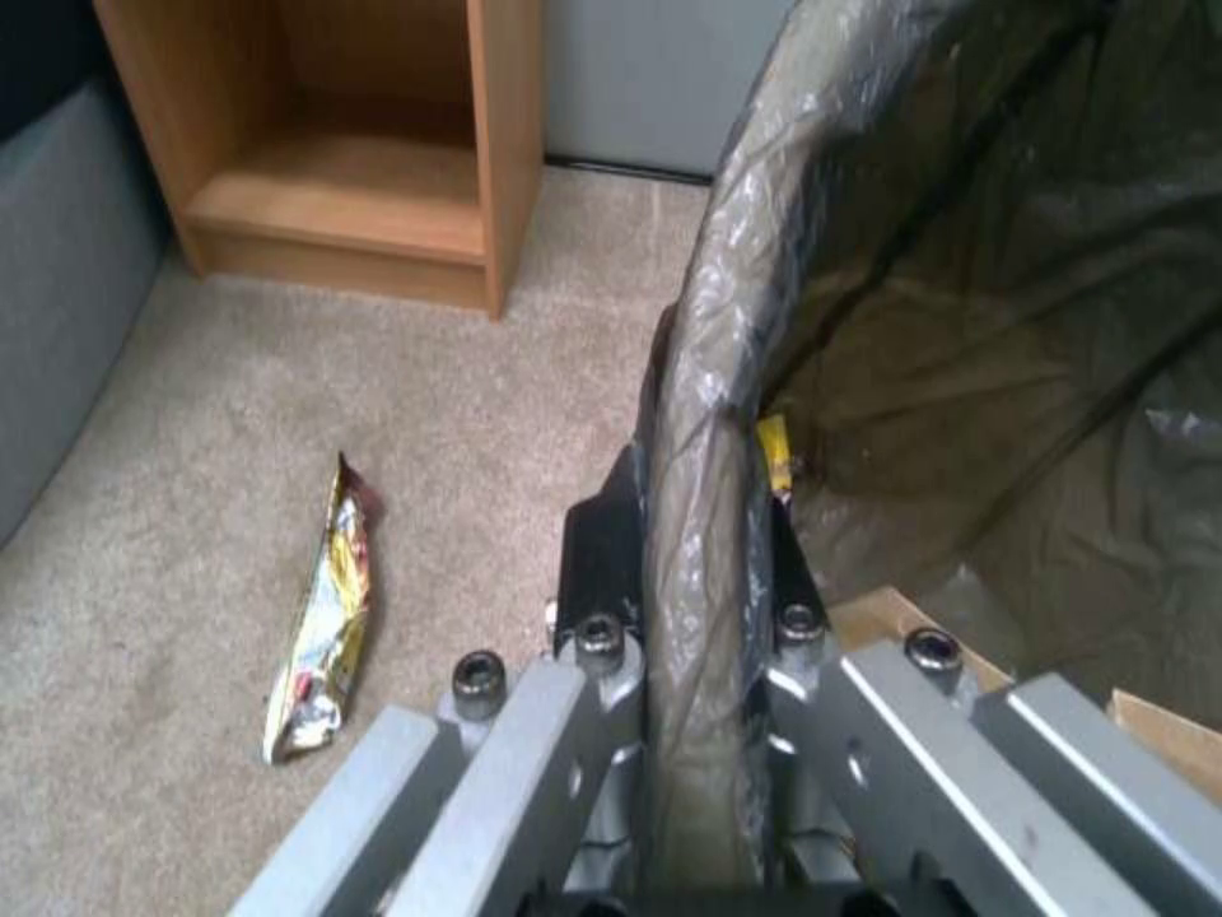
[INFO] object width the snack wrapper at pixel (321, 599): 60 millimetres
